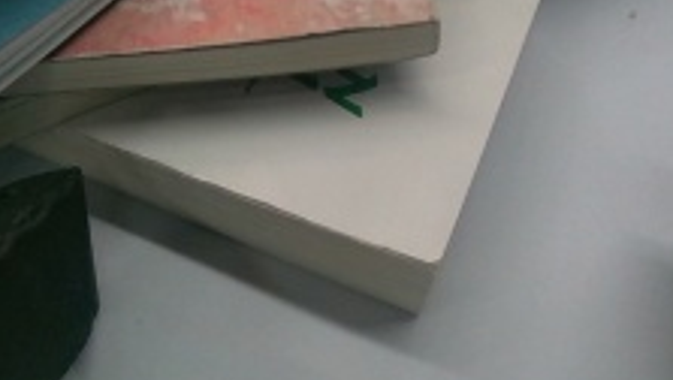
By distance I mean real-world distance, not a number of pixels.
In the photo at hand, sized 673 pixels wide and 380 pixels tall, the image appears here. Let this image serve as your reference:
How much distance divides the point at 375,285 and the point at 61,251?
0.041 metres

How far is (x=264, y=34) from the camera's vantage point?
0.267ft

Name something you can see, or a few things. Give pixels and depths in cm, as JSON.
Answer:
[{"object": "white bottom book", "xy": [348, 173], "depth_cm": 8.8}]

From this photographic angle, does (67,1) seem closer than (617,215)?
Yes

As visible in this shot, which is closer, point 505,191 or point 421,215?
point 421,215

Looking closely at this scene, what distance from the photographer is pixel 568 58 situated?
119mm

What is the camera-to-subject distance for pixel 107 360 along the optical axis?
9.4cm

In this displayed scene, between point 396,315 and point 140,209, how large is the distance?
44mm

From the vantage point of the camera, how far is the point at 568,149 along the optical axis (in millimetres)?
111

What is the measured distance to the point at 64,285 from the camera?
0.076 metres

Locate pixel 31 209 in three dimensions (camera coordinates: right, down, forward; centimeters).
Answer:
(-3.4, 0.2, 7.3)

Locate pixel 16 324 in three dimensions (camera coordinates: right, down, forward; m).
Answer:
(-0.033, 0.014, 0.068)

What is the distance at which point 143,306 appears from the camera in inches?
3.86

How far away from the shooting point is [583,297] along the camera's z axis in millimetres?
99

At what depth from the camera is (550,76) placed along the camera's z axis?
0.117 m

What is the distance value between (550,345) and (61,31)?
7.8 cm

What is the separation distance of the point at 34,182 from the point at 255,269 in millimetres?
35
